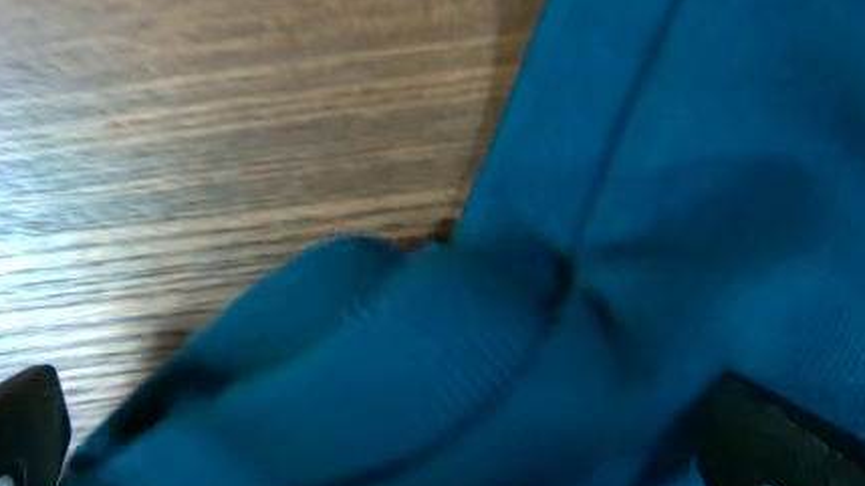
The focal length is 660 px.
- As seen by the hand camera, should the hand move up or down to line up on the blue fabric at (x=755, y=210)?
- Up
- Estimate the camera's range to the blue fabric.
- 0.104 m
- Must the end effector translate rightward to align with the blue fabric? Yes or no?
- Yes
